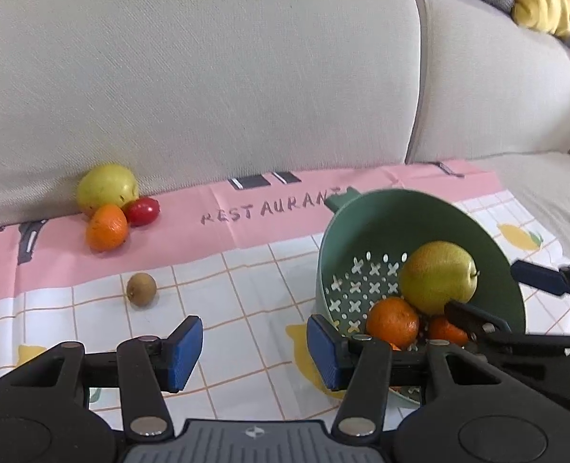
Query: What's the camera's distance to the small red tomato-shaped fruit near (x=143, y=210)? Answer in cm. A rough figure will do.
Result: About 34 cm.
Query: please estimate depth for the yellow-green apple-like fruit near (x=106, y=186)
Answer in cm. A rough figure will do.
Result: About 32 cm.
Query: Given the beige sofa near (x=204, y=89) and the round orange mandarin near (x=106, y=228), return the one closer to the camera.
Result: The round orange mandarin.
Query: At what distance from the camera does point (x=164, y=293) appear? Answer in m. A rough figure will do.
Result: About 0.30 m.
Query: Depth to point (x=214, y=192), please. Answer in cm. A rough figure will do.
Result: About 39 cm.
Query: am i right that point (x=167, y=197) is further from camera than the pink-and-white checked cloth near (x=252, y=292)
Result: Yes.
